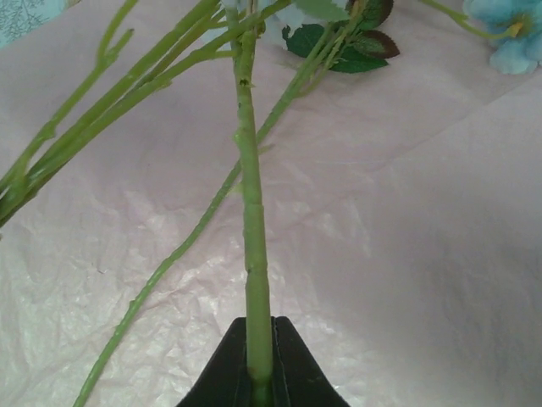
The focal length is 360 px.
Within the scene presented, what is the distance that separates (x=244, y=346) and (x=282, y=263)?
142 mm

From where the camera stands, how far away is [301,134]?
0.24m

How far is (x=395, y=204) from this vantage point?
0.22 metres

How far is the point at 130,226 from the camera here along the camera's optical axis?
0.24 m

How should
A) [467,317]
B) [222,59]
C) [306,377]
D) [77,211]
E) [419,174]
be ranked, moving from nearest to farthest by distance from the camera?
1. [306,377]
2. [467,317]
3. [419,174]
4. [77,211]
5. [222,59]

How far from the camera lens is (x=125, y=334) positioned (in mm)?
217

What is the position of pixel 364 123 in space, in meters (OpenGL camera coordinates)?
(0.059, 0.051, -0.234)

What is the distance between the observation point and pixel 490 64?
23.3cm

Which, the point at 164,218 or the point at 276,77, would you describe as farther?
the point at 276,77

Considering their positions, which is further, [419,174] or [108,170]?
[108,170]

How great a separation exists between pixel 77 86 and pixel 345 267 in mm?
244

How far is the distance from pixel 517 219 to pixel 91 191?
26.6 centimetres

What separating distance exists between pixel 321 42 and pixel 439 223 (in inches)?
5.38

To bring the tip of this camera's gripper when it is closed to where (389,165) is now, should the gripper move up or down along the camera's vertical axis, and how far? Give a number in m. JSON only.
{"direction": "up", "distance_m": 0.058}

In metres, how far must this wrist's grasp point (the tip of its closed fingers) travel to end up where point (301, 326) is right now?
0.12

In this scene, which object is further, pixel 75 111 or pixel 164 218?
pixel 75 111

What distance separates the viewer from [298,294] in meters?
0.21

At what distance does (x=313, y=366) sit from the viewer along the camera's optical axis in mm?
66

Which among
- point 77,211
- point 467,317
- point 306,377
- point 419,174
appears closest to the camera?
point 306,377

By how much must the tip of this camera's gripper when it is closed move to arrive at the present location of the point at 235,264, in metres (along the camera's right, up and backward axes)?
(-0.021, -0.002, -0.124)

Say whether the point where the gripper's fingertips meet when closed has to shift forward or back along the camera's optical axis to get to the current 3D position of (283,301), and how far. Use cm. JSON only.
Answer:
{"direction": "forward", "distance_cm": 11.5}

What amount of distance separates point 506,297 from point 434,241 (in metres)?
0.04

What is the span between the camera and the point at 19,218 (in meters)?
0.25

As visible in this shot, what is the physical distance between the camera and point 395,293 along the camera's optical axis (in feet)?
0.67

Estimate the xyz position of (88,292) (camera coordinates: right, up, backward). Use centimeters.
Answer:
(-11.7, -5.6, -22.6)

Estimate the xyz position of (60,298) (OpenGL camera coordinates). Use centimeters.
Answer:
(-13.6, -6.1, -22.8)

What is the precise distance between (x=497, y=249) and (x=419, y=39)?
0.14 m
